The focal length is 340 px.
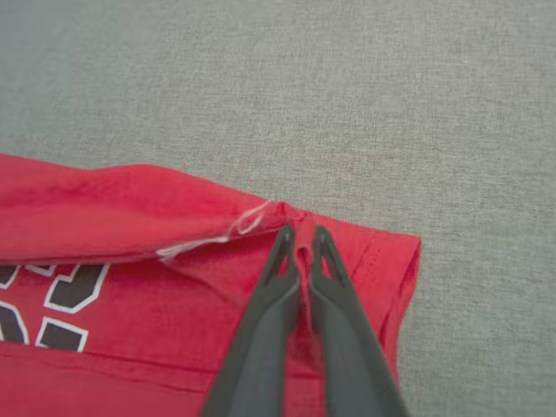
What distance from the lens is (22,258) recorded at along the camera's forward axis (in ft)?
0.564

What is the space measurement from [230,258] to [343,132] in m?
0.089

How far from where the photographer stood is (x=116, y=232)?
167mm

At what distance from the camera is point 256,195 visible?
17.2cm

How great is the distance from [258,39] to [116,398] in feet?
0.717

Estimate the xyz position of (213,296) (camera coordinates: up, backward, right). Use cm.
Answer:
(-4.0, -15.5, -2.9)

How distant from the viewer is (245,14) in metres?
0.242

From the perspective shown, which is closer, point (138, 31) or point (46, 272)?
point (46, 272)

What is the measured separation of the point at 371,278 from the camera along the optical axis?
132 millimetres

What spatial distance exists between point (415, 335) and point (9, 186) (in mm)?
226

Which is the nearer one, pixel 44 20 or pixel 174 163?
pixel 174 163

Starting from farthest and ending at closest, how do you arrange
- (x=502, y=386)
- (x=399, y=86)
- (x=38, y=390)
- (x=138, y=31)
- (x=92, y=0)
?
(x=92, y=0), (x=138, y=31), (x=399, y=86), (x=38, y=390), (x=502, y=386)

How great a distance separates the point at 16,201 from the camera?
0.189m

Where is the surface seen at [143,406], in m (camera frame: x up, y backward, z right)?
(-0.081, -0.140, -0.055)

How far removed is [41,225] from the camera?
6.99 inches

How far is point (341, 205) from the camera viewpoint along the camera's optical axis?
0.164 m

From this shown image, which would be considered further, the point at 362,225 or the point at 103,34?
the point at 103,34

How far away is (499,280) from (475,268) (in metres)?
0.010

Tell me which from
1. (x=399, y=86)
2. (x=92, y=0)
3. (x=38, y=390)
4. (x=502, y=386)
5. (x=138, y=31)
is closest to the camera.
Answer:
(x=502, y=386)

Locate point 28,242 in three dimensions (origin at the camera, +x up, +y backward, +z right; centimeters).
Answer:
(-1.7, -17.4, -12.7)

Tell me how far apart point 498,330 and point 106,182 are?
7.71 inches

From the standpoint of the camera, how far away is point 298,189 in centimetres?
17.2

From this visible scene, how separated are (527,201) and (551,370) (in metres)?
0.069
